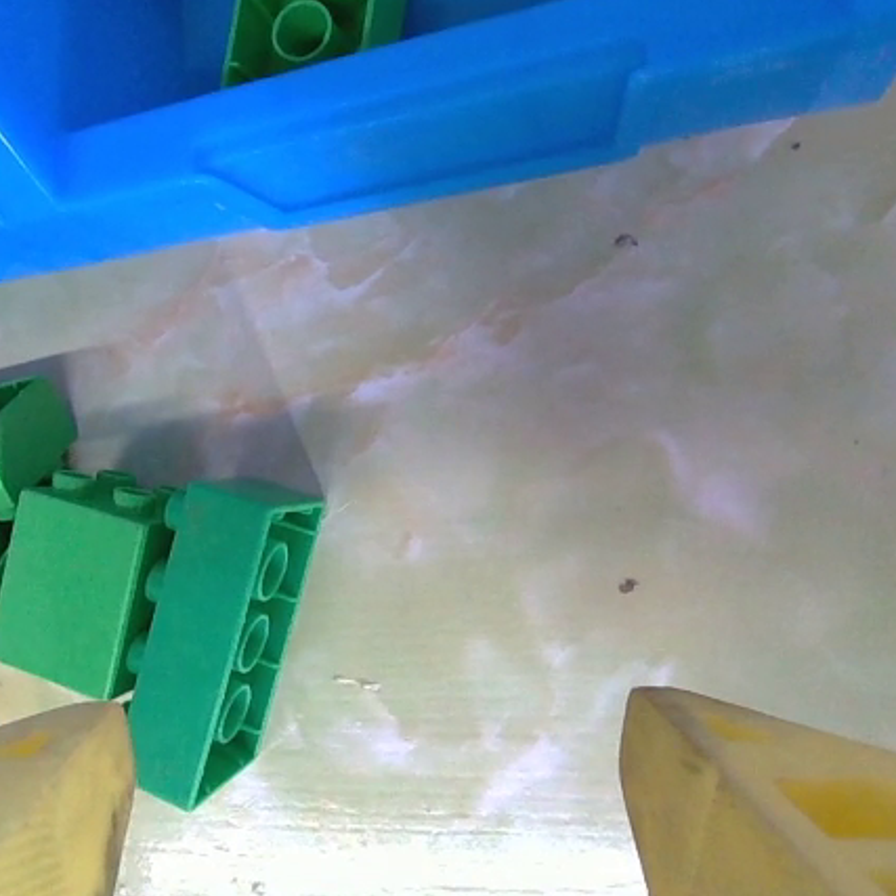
Q1. Point to a green brick. Not visible? Then just say none.
A1. (219, 636)

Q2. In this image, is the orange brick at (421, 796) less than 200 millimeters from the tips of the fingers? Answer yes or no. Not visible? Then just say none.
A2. none

